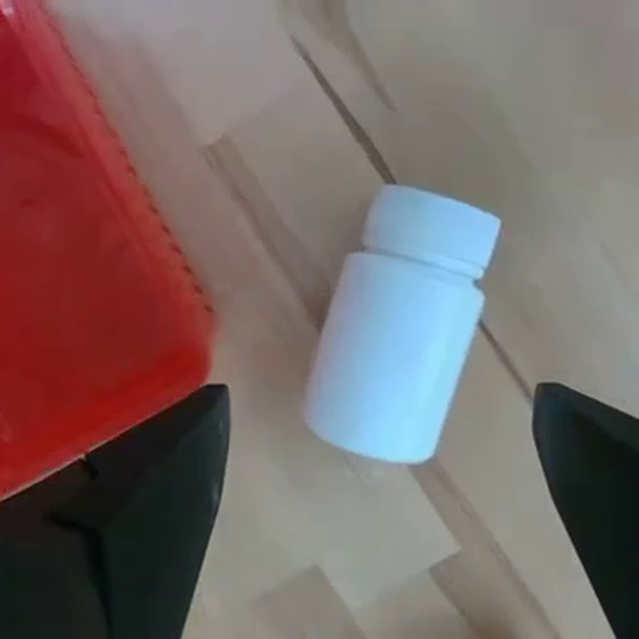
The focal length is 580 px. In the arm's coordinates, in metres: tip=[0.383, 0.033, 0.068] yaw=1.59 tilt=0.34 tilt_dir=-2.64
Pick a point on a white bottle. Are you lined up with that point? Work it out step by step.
White bottle: pixel (405, 309)
Where the gripper would land: (407, 381)
Error right in the image ≈ -0.001 m
Error up in the image ≈ 0.018 m
Image right, in the arm's axes = (cos(yaw), sin(yaw)) = (cos(1.59), sin(1.59)) = (-0.019, 1.000)
Image up, in the arm's axes = (-sin(yaw), cos(yaw)) = (-1.000, -0.019)
Move = error right · image right + error up · image up = -0.001 · (-0.019, 1.000) + 0.018 · (-1.000, -0.019) = (-0.018, -0.001) m
Goal = tip + move = (0.383, 0.033) + (-0.018, -0.001) = (0.365, 0.032) m
Length of the move = √((-0.018)² + (-0.001)²) = 0.018 m
Lined up (within 0.02 m)? 0.018 < 0.02, so yes
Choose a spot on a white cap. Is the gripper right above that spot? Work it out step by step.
White cap: pixel (428, 228)
Where the gripper would land: (407, 381)
Error right in the image ≈ 0.005 m
Error up in the image ≈ 0.038 m
Image right, in the arm's axes = (cos(yaw), sin(yaw)) = (cos(1.59), sin(1.59)) = (-0.019, 1.000)
Image up, in the arm's axes = (-sin(yaw), cos(yaw)) = (-1.000, -0.019)
Move = error right · image right + error up · image up = 0.005 · (-0.019, 1.000) + 0.038 · (-1.000, -0.019) = (-0.038, 0.004) m
Goal = tip + move = (0.383, 0.033) + (-0.038, 0.004) = (0.345, 0.037) m
Length of the move = √((-0.038)² + 0.004²) = 0.038 m
Lined up (within 0.02 m)? 0.038 ≥ 0.02, so no
